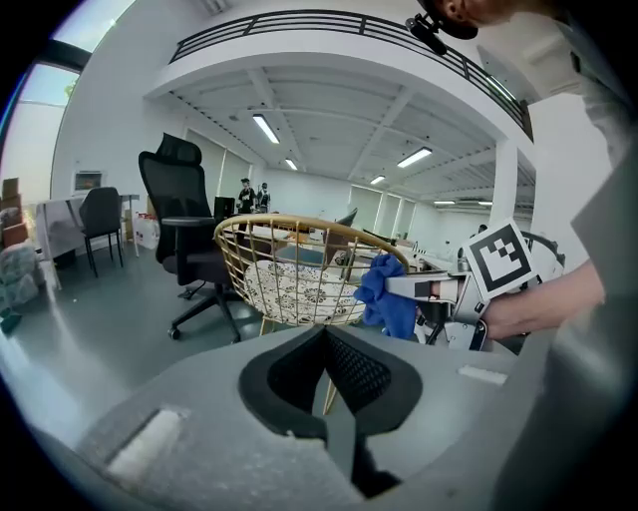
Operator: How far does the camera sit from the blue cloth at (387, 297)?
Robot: ~0.22 meters.
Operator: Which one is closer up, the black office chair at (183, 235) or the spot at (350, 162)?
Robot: The black office chair at (183, 235).
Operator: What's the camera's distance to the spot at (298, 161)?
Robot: ~4.71 meters.
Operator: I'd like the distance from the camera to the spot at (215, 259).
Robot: ~0.59 meters.
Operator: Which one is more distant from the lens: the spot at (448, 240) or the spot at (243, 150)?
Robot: The spot at (448, 240).
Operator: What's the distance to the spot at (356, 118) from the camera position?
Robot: ~2.09 meters.
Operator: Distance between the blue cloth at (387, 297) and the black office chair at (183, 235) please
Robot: ~0.69 meters.
